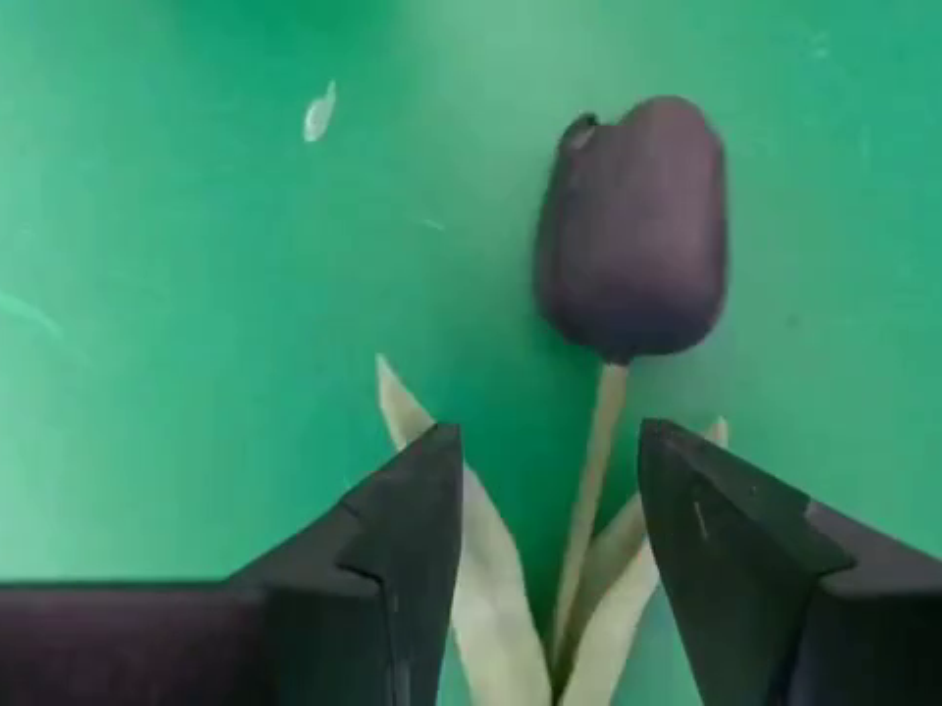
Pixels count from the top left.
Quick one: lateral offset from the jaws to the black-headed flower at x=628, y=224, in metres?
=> Right: 0.014 metres.
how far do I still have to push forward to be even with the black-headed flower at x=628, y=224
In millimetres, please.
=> 12 millimetres.
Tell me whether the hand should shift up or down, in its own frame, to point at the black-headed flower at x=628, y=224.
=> Up.
